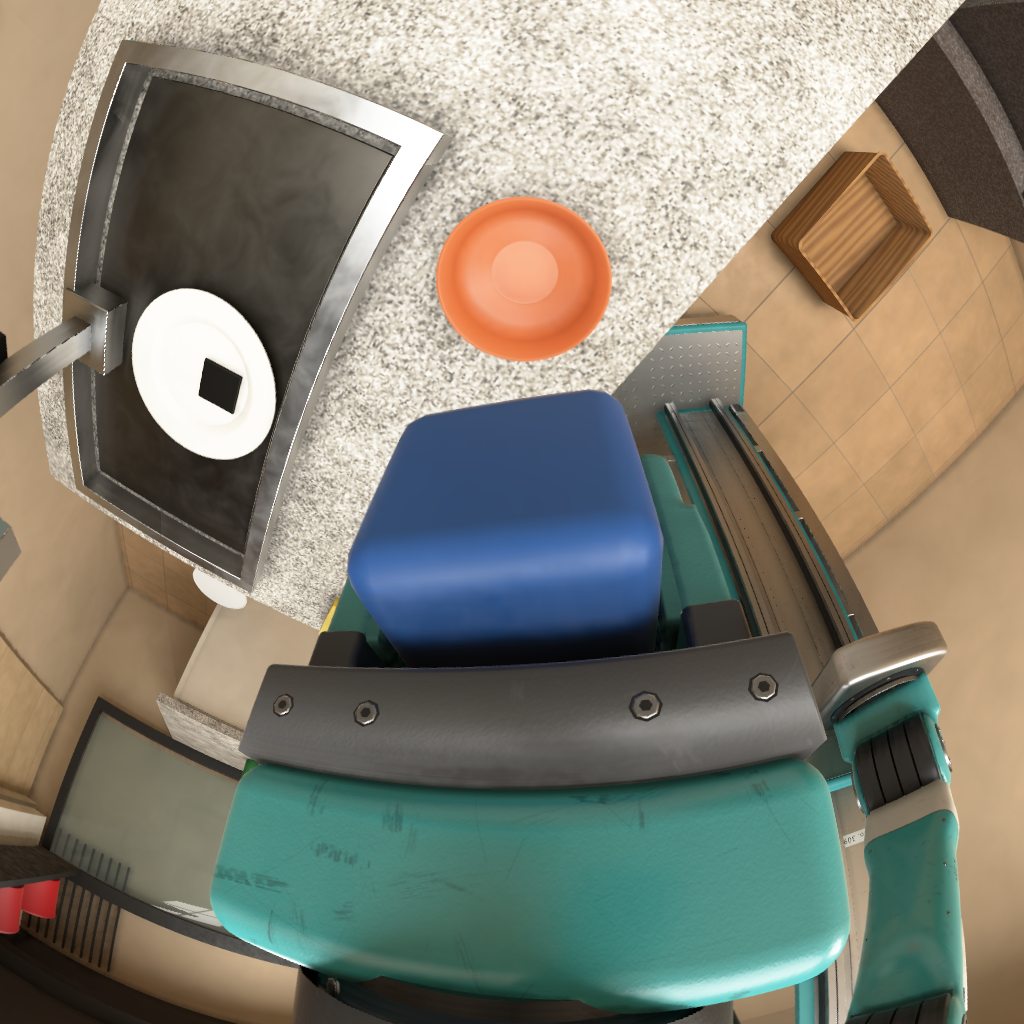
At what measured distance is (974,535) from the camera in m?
1.175

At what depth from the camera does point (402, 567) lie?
0.225ft

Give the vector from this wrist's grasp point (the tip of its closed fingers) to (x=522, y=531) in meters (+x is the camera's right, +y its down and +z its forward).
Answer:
(-0.005, 0.000, -0.065)

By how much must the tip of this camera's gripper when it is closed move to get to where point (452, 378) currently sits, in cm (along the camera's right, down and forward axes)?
(-7.1, -14.7, 33.3)

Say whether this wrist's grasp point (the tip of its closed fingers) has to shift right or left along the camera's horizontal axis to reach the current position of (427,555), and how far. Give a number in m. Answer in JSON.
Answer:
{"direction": "left", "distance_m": 0.020}

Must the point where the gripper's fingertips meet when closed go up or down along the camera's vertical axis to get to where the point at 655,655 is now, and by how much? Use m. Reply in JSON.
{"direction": "down", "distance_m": 0.019}

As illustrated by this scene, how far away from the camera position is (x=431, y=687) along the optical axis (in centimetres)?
6.6

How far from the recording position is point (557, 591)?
6.6cm

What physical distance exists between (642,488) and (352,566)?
50 millimetres

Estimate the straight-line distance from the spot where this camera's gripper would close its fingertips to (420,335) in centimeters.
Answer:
36.8

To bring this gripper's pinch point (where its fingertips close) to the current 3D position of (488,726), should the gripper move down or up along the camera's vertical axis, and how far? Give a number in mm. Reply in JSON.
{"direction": "down", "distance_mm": 28}

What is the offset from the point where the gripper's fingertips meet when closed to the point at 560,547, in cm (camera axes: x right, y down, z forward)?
(0.0, 0.3, -6.7)

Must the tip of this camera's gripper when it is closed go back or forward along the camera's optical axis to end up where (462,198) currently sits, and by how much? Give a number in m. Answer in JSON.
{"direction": "forward", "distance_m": 0.207}

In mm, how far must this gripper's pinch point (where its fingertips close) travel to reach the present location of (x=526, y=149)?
368

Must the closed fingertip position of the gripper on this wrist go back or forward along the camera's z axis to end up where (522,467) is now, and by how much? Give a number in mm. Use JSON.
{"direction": "back", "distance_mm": 53}

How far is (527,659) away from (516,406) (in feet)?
0.174

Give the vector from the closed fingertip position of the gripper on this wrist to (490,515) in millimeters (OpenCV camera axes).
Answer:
(-10, -2, -62)

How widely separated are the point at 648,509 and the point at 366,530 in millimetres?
47

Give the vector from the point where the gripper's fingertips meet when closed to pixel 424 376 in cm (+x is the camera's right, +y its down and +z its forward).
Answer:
(-10.2, -15.0, 33.3)

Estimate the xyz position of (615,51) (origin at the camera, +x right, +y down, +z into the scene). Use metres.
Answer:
(0.090, -0.400, 0.231)
